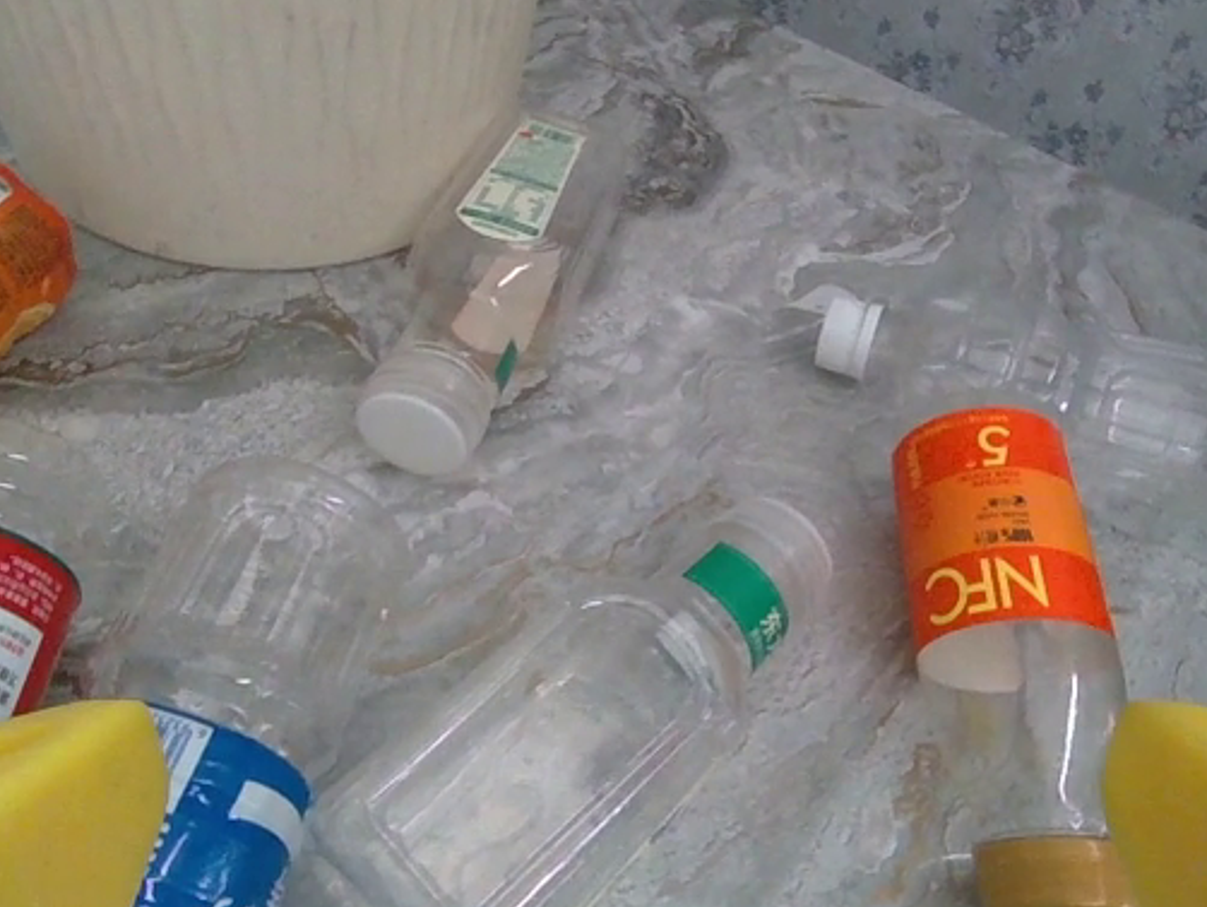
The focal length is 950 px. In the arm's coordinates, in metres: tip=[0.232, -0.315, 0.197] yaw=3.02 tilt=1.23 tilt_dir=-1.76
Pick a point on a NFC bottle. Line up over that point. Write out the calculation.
NFC bottle: at (1003, 568)
Going straight down, the gripper lands: below the image
Offset right in the image ~ 0.134 m
Offset up in the image ~ 0.118 m
Image right, in the arm's axes = (cos(yaw), sin(yaw)) = (cos(3.02), sin(3.02)) = (-0.993, 0.121)
Image up, in the arm's axes = (-sin(yaw), cos(yaw)) = (-0.121, -0.993)
Move = offset right * image right + offset up * image up = 0.134 * (-0.993, 0.121) + 0.118 * (-0.121, -0.993) = (-0.147, -0.101) m
Target = tip + move = (0.232, -0.315) + (-0.147, -0.101) = (0.085, -0.416) m
Distance to move = sqrt((-0.147)**2 + (-0.101)**2) = 0.178 m
Already lined up (within 0.02 m)? 0.178 >= 0.02, so no
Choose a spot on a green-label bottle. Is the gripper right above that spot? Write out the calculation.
Green-label bottle: at (559, 747)
Going straight down, the gripper lands: below the image
Offset right in the image ~ 0.005 m
Offset up in the image ~ 0.055 m
Image right, in the arm's axes = (cos(yaw), sin(yaw)) = (cos(3.02), sin(3.02)) = (-0.993, 0.121)
Image up, in the arm's axes = (-sin(yaw), cos(yaw)) = (-0.121, -0.993)
Move = offset right * image right + offset up * image up = 0.005 * (-0.993, 0.121) + 0.055 * (-0.121, -0.993) = (-0.012, -0.054) m
Target = tip + move = (0.232, -0.315) + (-0.012, -0.054) = (0.220, -0.369) m
Distance to move = sqrt((-0.012)**2 + (-0.054)**2) = 0.055 m
Lined up (within 0.02 m)? 0.055 >= 0.02, so no
